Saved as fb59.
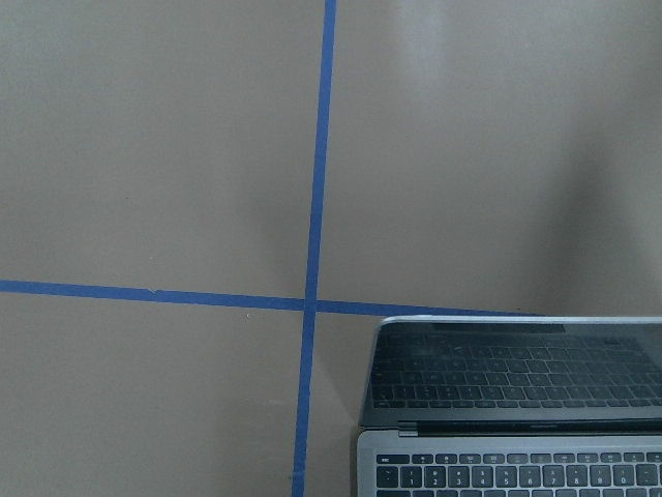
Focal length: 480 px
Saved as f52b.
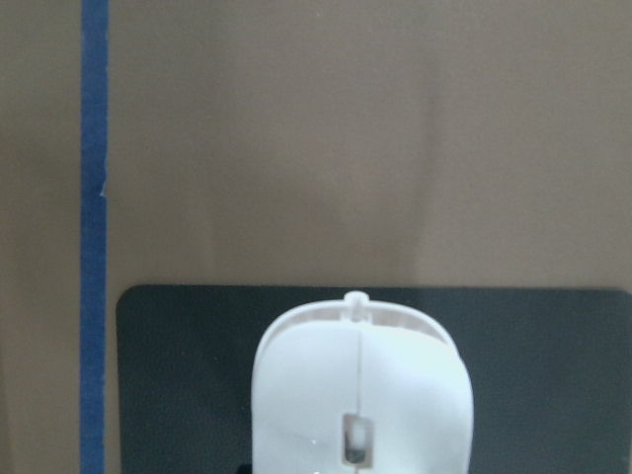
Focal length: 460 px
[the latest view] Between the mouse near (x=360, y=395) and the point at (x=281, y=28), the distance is 131 millimeters.
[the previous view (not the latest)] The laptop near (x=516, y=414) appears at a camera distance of 380 millimeters.
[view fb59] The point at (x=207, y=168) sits 418 millimeters from the camera.
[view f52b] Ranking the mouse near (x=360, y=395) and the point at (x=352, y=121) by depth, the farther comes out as the point at (x=352, y=121).
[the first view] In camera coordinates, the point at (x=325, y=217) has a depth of 414 millimeters.
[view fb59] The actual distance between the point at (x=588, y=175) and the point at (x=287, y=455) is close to 350 millimeters.
